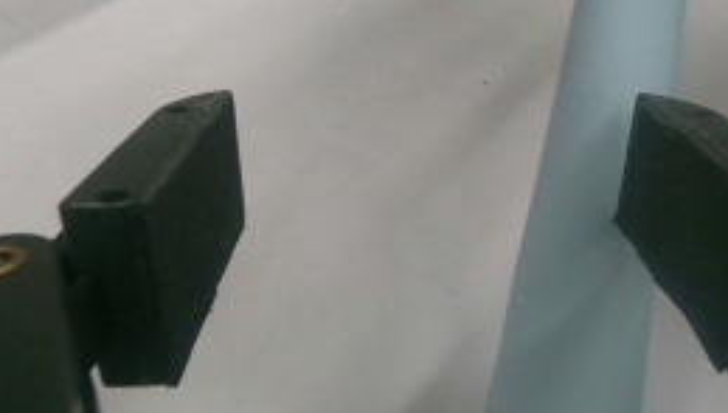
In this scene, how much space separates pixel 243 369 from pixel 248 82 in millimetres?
104

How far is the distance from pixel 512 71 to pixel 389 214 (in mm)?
84

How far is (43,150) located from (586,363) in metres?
0.171

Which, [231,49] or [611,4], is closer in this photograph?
[611,4]

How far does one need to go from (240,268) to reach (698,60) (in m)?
0.202

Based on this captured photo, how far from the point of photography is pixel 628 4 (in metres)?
0.114

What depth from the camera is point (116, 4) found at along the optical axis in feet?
0.782

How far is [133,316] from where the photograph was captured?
82 mm

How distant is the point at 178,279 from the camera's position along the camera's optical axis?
8.7cm

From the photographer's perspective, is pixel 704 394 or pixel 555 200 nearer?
pixel 555 200

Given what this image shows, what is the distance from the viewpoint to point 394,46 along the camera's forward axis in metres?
0.234

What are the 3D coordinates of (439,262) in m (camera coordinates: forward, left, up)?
(0.182, -0.023, -0.017)

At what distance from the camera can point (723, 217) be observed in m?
0.078

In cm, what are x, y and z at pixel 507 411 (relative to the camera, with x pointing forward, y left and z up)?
(12.5, -2.9, -4.2)

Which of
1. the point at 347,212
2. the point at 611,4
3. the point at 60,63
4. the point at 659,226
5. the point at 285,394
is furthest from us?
the point at 60,63

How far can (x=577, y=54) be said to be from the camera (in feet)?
0.391

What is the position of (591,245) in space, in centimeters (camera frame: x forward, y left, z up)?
(11.3, -4.3, -0.7)

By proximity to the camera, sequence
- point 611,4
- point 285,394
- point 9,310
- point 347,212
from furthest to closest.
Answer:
point 347,212
point 285,394
point 611,4
point 9,310

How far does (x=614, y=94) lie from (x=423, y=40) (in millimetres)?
139

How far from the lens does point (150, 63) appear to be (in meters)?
0.221

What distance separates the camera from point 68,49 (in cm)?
22.3

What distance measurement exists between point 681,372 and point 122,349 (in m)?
0.148

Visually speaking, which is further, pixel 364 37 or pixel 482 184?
pixel 364 37
